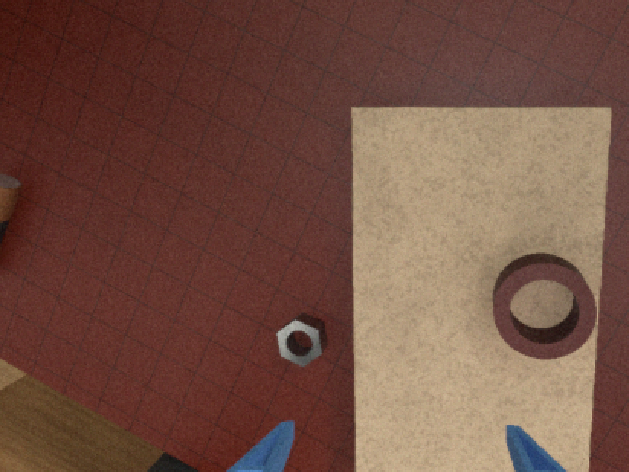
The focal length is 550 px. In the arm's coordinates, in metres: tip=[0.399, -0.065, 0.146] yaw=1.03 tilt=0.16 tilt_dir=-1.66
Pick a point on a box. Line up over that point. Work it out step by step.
Box: at (446, 268)
Spot straight below the gripper: (435, 298)
Gap right in the picture ≈ 0.006 m
Gap up in the picture ≈ 0.017 m
Picture right, in the arm's axes = (cos(yaw), sin(yaw)) = (cos(1.03), sin(1.03)) = (0.515, 0.857)
Picture up, in the arm's axes = (-sin(yaw), cos(yaw)) = (-0.857, 0.515)
Move = gap right * picture right + gap up * picture up = 0.006 * (0.515, 0.857) + 0.017 * (-0.857, 0.515) = (-0.011, 0.014) m
New position = tip + move = (0.399, -0.065) + (-0.011, 0.014) = (0.388, -0.051) m
Length of the move = sqrt((-0.011)^2 + 0.014^2) = 0.018 m
Lined up to begin with (within 0.02 m)? 0.018 < 0.02, so yes
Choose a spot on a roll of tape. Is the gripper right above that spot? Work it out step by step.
Roll of tape: at (551, 336)
Spot straight below the gripper: (435, 298)
Gap right in the picture ≈ 0.060 m
Gap up in the picture ≈ -0.012 m
Picture right, in the arm's axes = (cos(yaw), sin(yaw)) = (cos(1.03), sin(1.03)) = (0.515, 0.857)
Picture up, in the arm's axes = (-sin(yaw), cos(yaw)) = (-0.857, 0.515)
Move = gap right * picture right + gap up * picture up = 0.060 * (0.515, 0.857) + (-0.012) * (-0.857, 0.515) = (0.041, 0.045) m
New position = tip + move = (0.399, -0.065) + (0.041, 0.045) = (0.440, -0.020) m
Length of the move = sqrt(0.041^2 + 0.045^2) = 0.061 m
Lined up (within 0.02 m)? 0.061 >= 0.02, so no
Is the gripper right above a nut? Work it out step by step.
Nut: at (295, 347)
Spot straight below the gripper: (435, 298)
Gap right in the picture ≈ -0.087 m
Gap up in the picture ≈ -0.046 m
Picture right, in the arm's axes = (cos(yaw), sin(yaw)) = (cos(1.03), sin(1.03)) = (0.515, 0.857)
Picture up, in the arm's axes = (-sin(yaw), cos(yaw)) = (-0.857, 0.515)
Move = gap right * picture right + gap up * picture up = -0.087 * (0.515, 0.857) + (-0.046) * (-0.857, 0.515) = (-0.005, -0.098) m
New position = tip + move = (0.399, -0.065) + (-0.005, -0.098) = (0.394, -0.163) m
Length of the move = sqrt((-0.005)^2 + (-0.098)^2) = 0.098 m
Lined up (within 0.02 m)? 0.098 >= 0.02, so no
